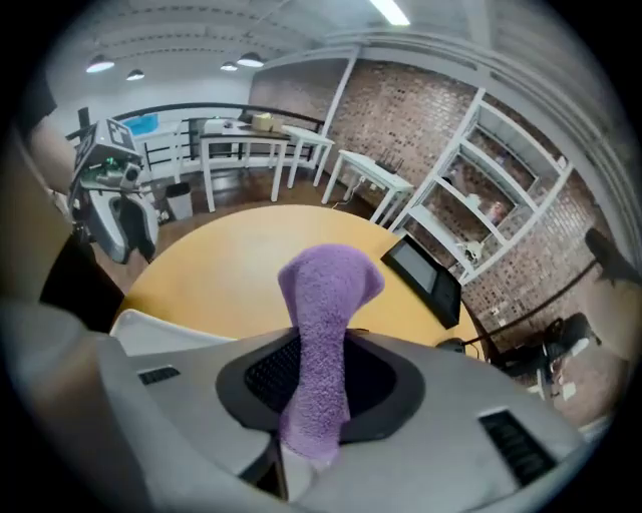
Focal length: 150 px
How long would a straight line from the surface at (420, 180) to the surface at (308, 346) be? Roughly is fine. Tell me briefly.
~2.4 meters
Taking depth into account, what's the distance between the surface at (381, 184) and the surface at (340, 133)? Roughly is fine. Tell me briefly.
It's about 1.8 meters.
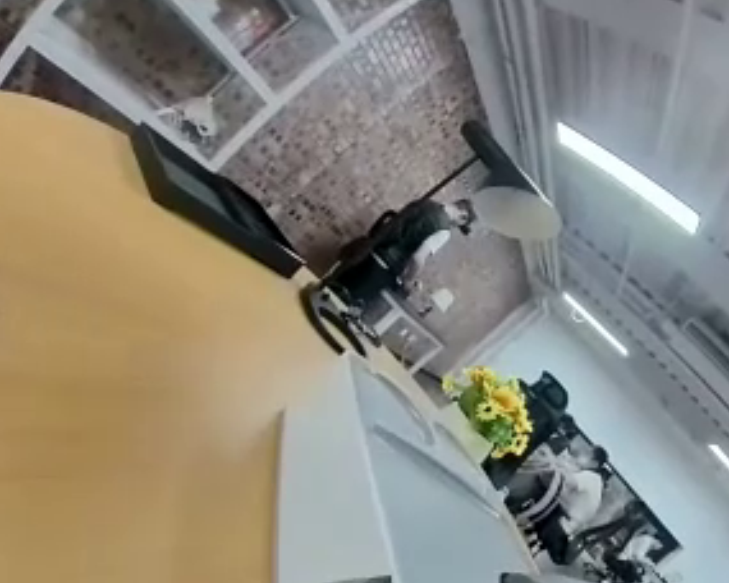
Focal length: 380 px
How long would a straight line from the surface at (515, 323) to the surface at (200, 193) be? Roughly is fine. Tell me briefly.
~4.9 meters
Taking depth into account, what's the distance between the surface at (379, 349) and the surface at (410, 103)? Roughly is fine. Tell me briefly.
It's about 2.5 meters.
